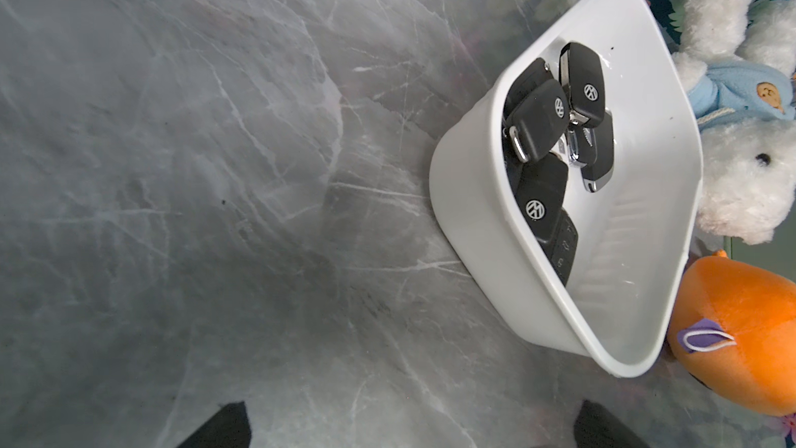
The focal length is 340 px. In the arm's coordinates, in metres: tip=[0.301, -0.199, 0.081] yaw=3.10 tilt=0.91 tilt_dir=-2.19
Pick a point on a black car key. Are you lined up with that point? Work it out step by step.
Black car key: at (583, 79)
Where the gripper would land, going straight down: (329, 384)
Gap right in the image ≈ 0.168 m
Gap up in the image ≈ 0.189 m
Image right, in the arm's axes = (cos(yaw), sin(yaw)) = (cos(3.10), sin(3.10)) = (-0.999, 0.042)
Image up, in the arm's axes = (-sin(yaw), cos(yaw)) = (-0.042, -0.999)
Move = gap right × image right + gap up × image up = 0.168 × (-0.999, 0.042) + 0.189 × (-0.042, -0.999) = (-0.176, -0.182) m
New position = tip + move = (0.301, -0.199) + (-0.176, -0.182) = (0.125, -0.381) m
Distance to move = √((-0.176)² + (-0.182)²) = 0.253 m
Lined up (within 0.02 m)? 0.253 ≥ 0.02, so no
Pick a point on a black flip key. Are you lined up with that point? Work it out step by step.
Black flip key: at (538, 119)
Where the gripper would land, going straight down: (329, 384)
Gap right in the image ≈ 0.108 m
Gap up in the image ≈ 0.138 m
Image right, in the arm's axes = (cos(yaw), sin(yaw)) = (cos(3.10), sin(3.10)) = (-0.999, 0.042)
Image up, in the arm's axes = (-sin(yaw), cos(yaw)) = (-0.042, -0.999)
Move = gap right × image right + gap up × image up = 0.108 × (-0.999, 0.042) + 0.138 × (-0.042, -0.999) = (-0.114, -0.133) m
New position = tip + move = (0.301, -0.199) + (-0.114, -0.133) = (0.187, -0.332) m
Distance to move = √((-0.114)² + (-0.133)²) = 0.175 m
Lined up (within 0.02 m)? 0.175 ≥ 0.02, so no
